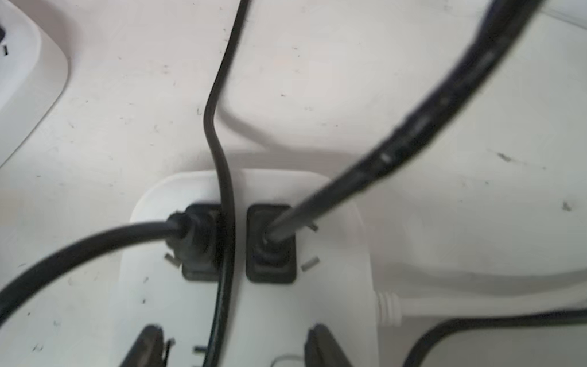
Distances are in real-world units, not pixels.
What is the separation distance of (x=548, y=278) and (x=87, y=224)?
0.20 metres

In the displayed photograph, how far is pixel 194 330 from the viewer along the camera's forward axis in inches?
5.83

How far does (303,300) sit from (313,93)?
0.10 meters

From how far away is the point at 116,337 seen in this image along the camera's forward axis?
0.15m

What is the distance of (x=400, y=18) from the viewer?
0.21 m

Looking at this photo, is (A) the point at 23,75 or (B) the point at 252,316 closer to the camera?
(B) the point at 252,316

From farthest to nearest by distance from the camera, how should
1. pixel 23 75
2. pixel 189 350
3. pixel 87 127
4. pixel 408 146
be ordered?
pixel 87 127 → pixel 23 75 → pixel 189 350 → pixel 408 146

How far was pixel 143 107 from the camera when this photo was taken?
0.644 ft

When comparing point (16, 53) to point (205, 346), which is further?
point (16, 53)

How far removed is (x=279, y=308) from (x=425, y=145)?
0.09 meters

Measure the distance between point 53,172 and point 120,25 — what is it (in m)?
0.09

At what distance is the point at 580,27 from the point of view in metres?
0.21

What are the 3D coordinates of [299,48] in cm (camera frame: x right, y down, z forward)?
(0.2, -6.8, 20.4)

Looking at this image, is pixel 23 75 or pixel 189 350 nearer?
pixel 189 350

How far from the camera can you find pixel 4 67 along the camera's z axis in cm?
17.0

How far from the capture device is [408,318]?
0.18 m

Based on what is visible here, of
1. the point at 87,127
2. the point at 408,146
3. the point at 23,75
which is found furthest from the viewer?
the point at 87,127

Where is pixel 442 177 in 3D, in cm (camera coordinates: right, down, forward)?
(6.6, -0.4, 19.0)

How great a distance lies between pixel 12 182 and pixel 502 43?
221mm

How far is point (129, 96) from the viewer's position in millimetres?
198

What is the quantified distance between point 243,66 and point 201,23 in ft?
0.12

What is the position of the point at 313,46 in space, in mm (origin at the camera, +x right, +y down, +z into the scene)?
(10, -69, 204)

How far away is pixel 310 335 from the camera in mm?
97
